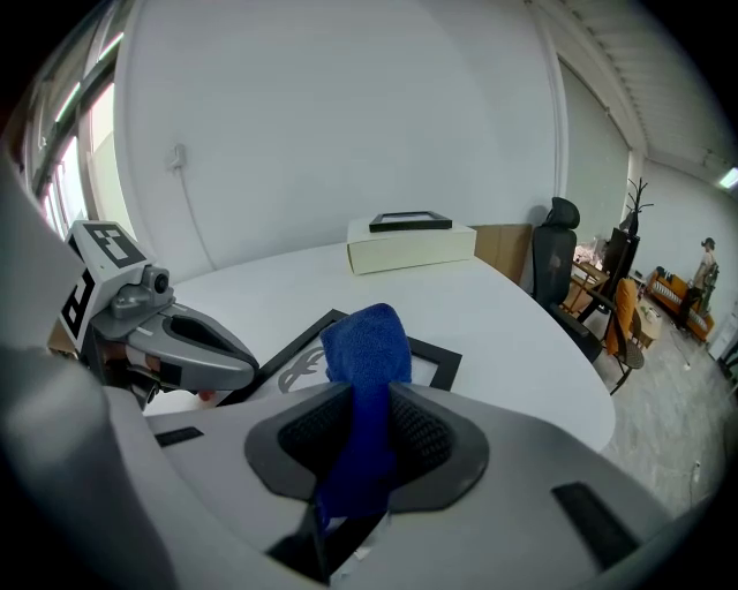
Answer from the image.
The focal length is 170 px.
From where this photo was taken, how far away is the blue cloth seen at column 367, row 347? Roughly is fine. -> Somewhere near 12 centimeters.
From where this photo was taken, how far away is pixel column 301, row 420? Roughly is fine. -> Somewhere near 6 centimeters.
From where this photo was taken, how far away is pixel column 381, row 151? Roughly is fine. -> Somewhere near 50 centimeters.
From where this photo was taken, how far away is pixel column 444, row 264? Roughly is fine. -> Somewhere near 31 centimeters.
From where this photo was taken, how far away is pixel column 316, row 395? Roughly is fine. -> Somewhere near 8 centimeters.
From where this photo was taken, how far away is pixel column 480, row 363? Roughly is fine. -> Somewhere near 13 centimeters.
